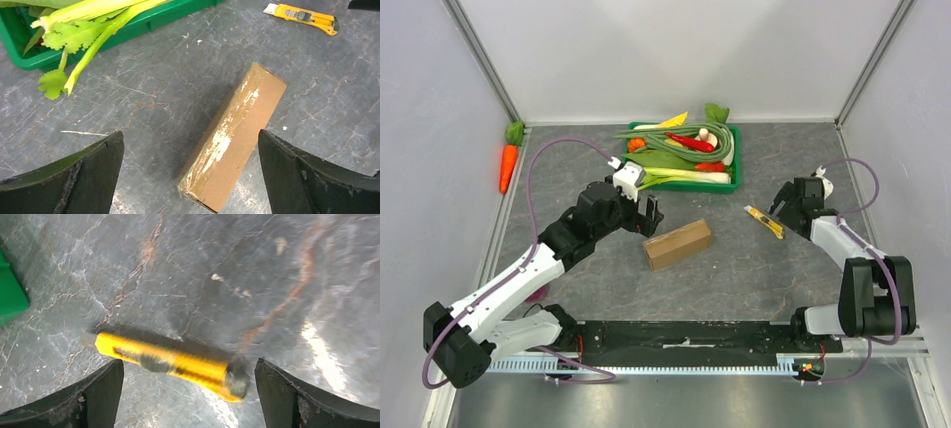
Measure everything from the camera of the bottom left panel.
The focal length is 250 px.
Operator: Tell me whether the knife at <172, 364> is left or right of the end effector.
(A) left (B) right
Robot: A
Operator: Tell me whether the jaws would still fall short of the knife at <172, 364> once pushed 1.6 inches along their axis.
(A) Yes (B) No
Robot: B
